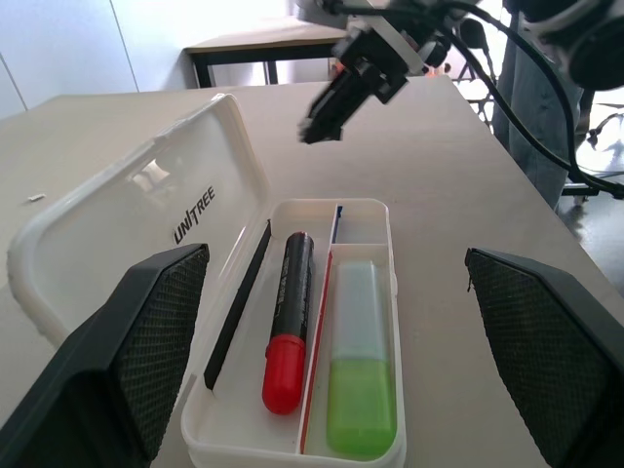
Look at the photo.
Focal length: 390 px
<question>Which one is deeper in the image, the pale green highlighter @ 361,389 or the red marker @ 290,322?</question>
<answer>My answer is the red marker.</answer>
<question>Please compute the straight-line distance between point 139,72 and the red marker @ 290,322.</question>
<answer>Estimated: 102.5 cm.</answer>
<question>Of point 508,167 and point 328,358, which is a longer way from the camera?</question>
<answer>Point 508,167 is the farther one.</answer>
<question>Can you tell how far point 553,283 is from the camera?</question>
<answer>That's 7.1 cm.</answer>
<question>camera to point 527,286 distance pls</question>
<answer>Its depth is about 7.5 cm.</answer>
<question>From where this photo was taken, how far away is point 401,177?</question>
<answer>That's 33.4 cm.</answer>
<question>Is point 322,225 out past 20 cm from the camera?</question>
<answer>yes</answer>
